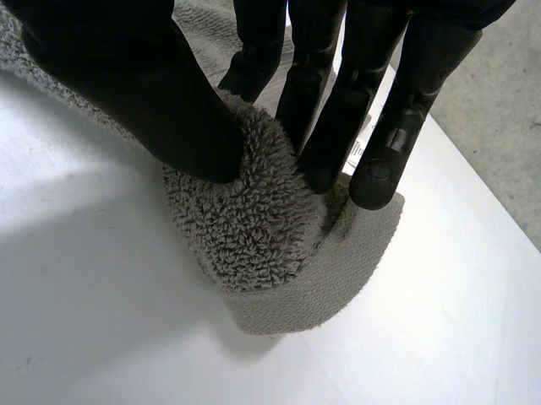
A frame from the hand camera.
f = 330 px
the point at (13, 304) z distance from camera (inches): 4.2
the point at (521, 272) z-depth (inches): 16.8
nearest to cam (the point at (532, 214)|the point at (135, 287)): point at (135, 287)
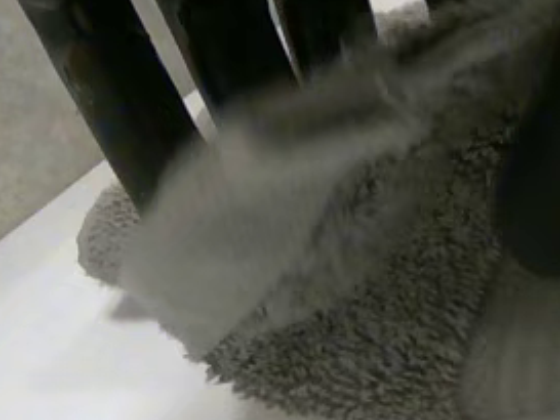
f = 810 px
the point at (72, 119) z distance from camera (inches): 24.8
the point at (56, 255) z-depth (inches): 18.3
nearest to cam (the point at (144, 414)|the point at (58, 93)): point at (144, 414)
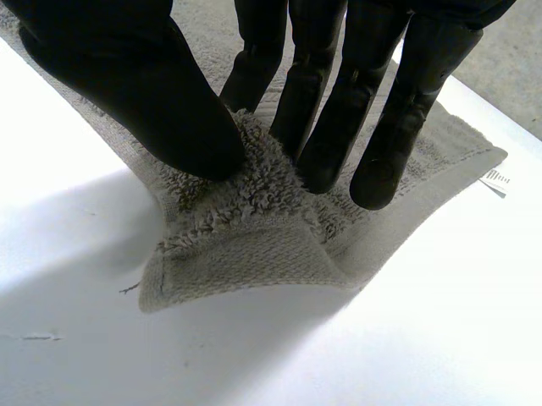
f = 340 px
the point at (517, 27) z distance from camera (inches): 21.2
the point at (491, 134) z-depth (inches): 17.2
